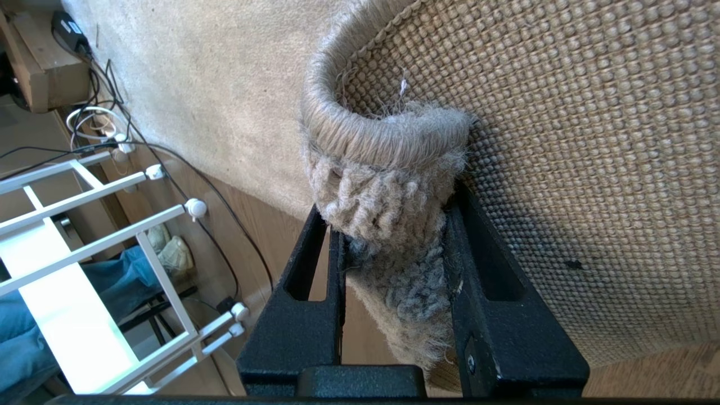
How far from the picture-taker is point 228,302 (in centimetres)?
113.8

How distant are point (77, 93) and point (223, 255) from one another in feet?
2.85

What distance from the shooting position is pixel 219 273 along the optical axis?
113.3 cm

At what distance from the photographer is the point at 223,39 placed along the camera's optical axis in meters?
0.53

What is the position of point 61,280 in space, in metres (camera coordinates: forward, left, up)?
(1.017, 0.850, -0.213)

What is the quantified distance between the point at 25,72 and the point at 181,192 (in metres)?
0.65

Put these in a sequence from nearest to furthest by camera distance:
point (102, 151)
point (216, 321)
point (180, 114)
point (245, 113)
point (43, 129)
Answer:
point (245, 113) < point (180, 114) < point (216, 321) < point (102, 151) < point (43, 129)

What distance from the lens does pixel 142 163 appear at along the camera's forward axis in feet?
4.08

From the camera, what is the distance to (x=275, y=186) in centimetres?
61.7

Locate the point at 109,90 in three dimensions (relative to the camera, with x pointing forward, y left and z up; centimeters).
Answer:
(111.5, 78.0, 35.5)

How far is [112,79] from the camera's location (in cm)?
105.1

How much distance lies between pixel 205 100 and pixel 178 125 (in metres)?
0.22

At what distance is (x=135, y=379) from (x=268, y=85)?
0.89 meters

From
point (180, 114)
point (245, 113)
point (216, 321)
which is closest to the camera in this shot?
point (245, 113)

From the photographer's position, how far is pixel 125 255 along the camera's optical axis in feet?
4.36

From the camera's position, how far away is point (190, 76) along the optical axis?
26.20 inches

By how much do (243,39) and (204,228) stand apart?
27.00 inches

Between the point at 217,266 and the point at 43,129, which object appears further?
the point at 43,129

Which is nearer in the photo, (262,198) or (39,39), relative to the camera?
(262,198)

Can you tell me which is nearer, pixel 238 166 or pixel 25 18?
pixel 238 166

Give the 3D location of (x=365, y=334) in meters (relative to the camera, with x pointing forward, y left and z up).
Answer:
(0.636, -0.008, -0.225)

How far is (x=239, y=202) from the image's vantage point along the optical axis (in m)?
0.77

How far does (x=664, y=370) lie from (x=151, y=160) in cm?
127.8
